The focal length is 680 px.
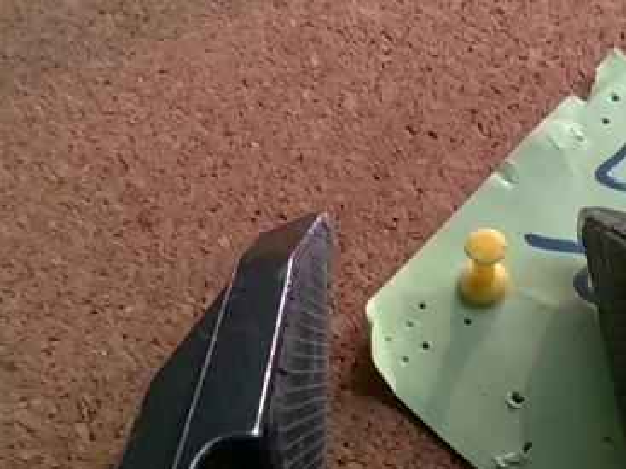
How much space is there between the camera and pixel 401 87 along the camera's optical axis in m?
0.129

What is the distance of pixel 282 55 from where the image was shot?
0.139 m

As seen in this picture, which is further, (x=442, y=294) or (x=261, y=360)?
(x=442, y=294)

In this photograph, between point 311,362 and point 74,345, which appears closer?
point 311,362

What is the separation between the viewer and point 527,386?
3.87 inches

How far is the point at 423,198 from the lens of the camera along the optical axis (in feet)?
0.384

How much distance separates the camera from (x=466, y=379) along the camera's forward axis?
10.0 centimetres

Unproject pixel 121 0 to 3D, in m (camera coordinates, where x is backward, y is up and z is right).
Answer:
(-0.154, 0.053, -0.043)

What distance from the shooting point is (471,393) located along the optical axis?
0.326 feet

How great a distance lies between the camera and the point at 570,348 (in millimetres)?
100

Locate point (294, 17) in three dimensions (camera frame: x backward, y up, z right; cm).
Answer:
(-14.3, 4.7, -0.4)

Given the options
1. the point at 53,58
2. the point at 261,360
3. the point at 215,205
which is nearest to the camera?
the point at 261,360

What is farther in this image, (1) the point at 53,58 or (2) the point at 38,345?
(1) the point at 53,58

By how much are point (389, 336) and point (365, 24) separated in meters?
0.069

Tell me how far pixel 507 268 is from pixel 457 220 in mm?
12

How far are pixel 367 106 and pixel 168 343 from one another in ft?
0.186

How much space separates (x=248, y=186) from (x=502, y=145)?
4.7 cm

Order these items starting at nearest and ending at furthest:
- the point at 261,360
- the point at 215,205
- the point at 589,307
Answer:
the point at 261,360
the point at 589,307
the point at 215,205

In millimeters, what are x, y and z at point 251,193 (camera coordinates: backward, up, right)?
(-124, 8, -11)

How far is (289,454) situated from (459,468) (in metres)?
0.038

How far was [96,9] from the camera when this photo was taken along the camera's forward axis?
0.507ft

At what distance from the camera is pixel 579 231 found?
0.347 ft
